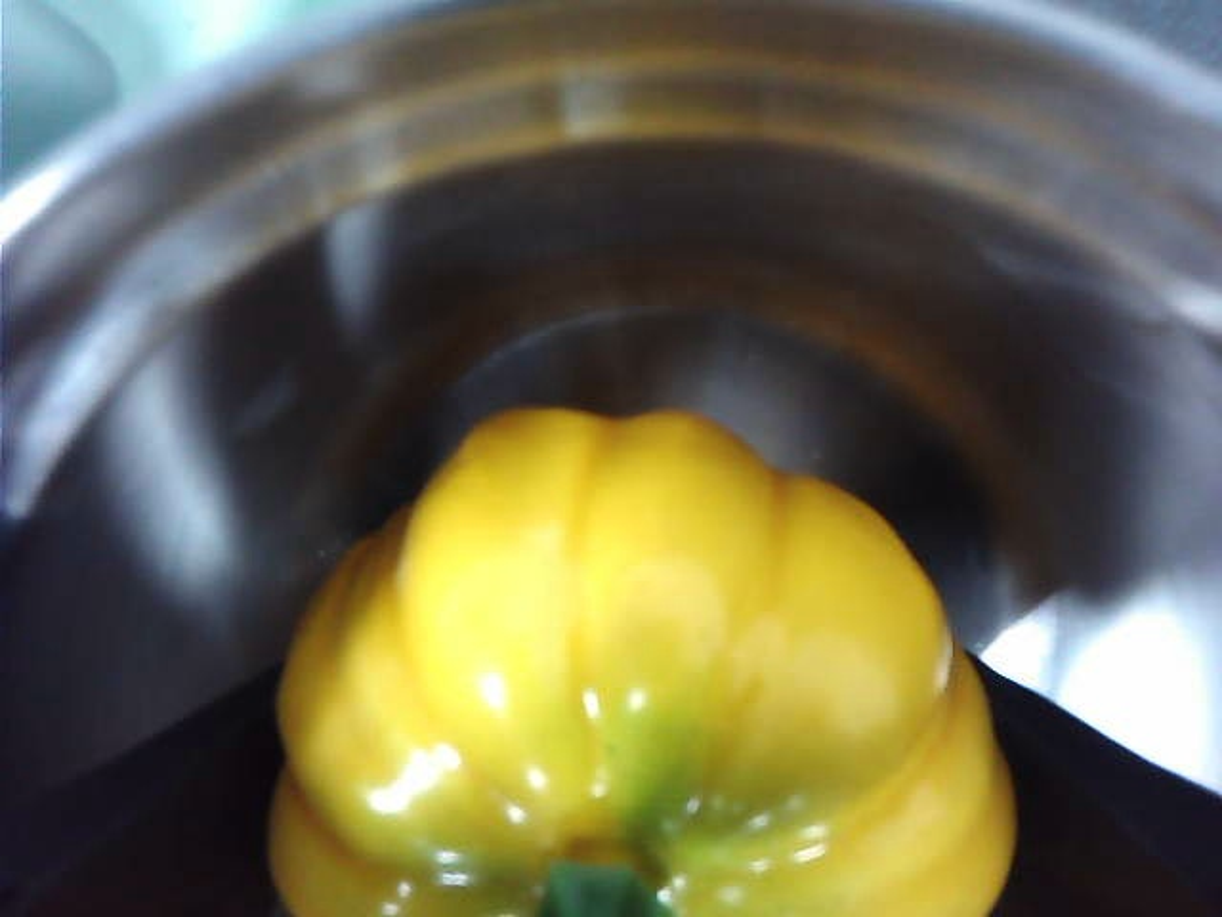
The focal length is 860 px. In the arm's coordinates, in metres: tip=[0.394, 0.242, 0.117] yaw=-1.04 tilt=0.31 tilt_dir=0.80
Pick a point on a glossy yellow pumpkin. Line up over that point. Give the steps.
Glossy yellow pumpkin: pixel (640, 669)
Spot straight below the gripper: (633, 662)
Offset right in the picture ~ 0.004 m
Offset up in the picture ~ 0.016 m
Picture right, in the arm's axes = (cos(yaw), sin(yaw)) = (cos(-1.04), sin(-1.04)) = (0.506, -0.862)
Picture up, in the arm's axes = (-sin(yaw), cos(yaw)) = (0.862, 0.506)
Move = offset right * picture right + offset up * picture up = 0.004 * (0.506, -0.862) + 0.016 * (0.862, 0.506) = (0.016, 0.005) m
Target = tip + move = (0.394, 0.242) + (0.016, 0.005) = (0.410, 0.247) m
Distance to move = sqrt(0.016**2 + 0.005**2) = 0.017 m
Already lined up (within 0.02 m)? 0.017 < 0.02, so yes
